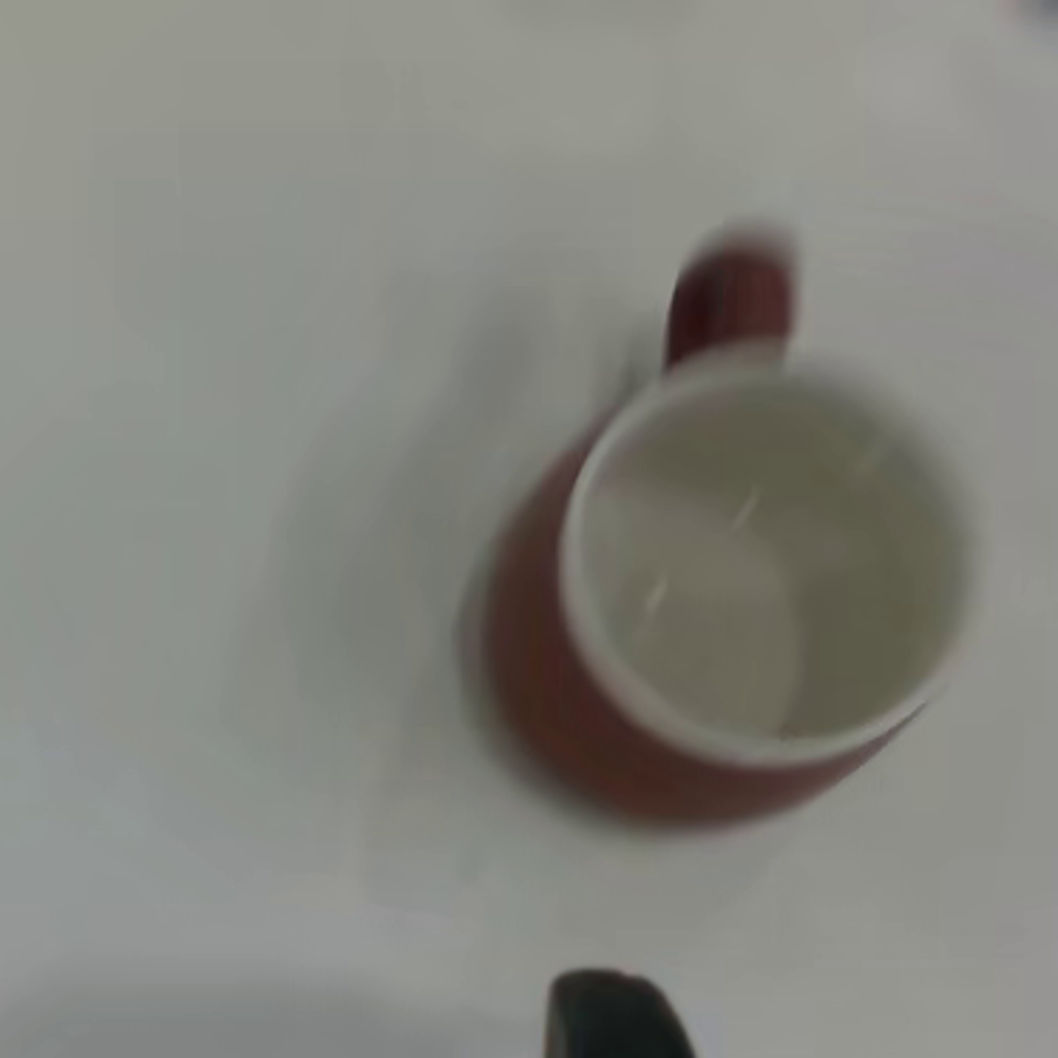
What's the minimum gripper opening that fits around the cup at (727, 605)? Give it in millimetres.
around 89 millimetres
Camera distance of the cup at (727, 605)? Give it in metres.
around 0.410 metres
